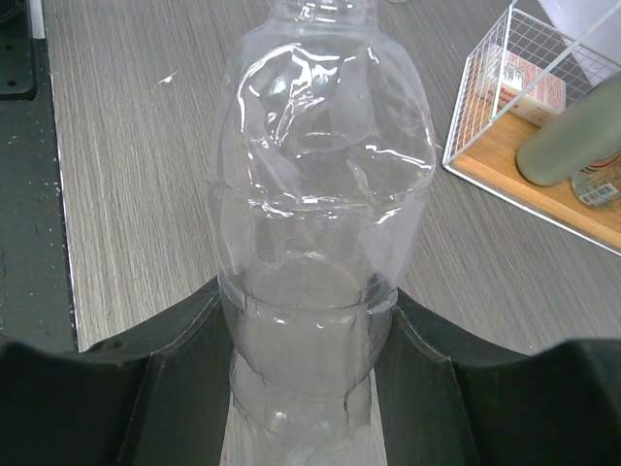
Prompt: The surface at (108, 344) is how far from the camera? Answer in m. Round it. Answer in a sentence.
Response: The estimated depth of the surface at (108, 344) from the camera is 0.08 m.

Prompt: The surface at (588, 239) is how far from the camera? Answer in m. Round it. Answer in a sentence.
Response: The estimated depth of the surface at (588, 239) from the camera is 0.44 m.

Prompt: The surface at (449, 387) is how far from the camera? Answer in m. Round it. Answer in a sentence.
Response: The estimated depth of the surface at (449, 387) from the camera is 0.06 m.

